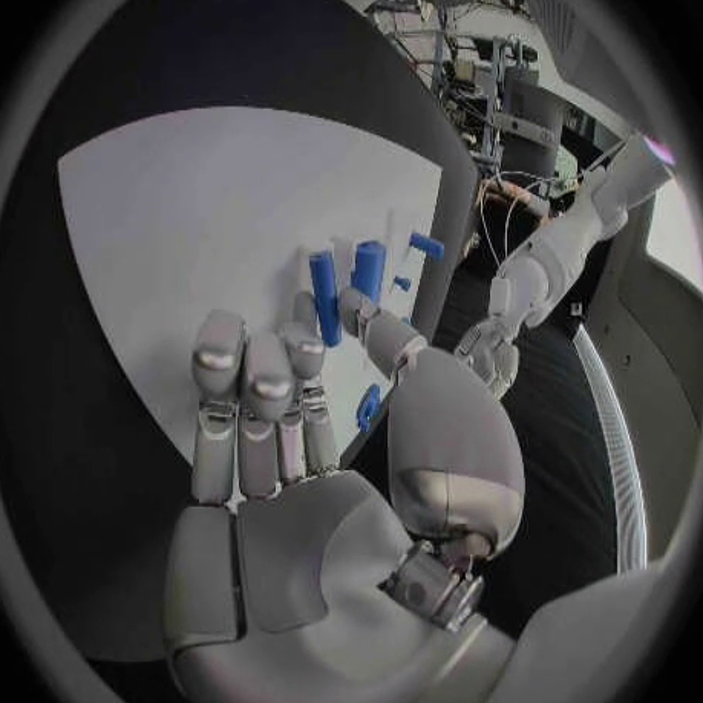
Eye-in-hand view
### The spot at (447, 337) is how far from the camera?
approximately 1.557 meters

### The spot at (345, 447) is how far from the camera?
approximately 0.376 meters

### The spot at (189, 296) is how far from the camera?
approximately 0.078 meters

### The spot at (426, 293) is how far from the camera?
approximately 0.444 meters

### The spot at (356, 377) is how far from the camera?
approximately 0.280 meters

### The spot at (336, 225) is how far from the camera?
approximately 0.140 meters

